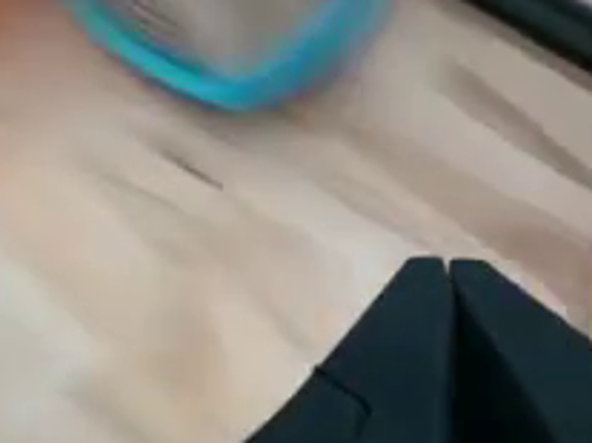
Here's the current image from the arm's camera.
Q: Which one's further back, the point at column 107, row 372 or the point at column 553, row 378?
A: point at column 107, row 372
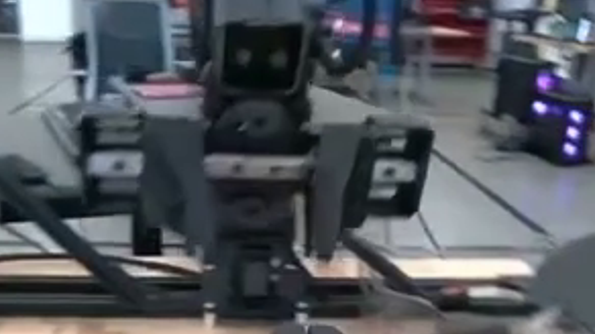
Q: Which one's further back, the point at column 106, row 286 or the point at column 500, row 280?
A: point at column 500, row 280
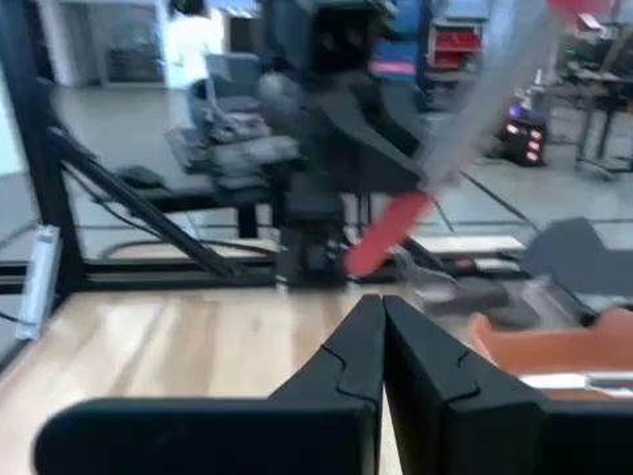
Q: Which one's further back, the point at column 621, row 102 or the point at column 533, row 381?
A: point at column 621, row 102
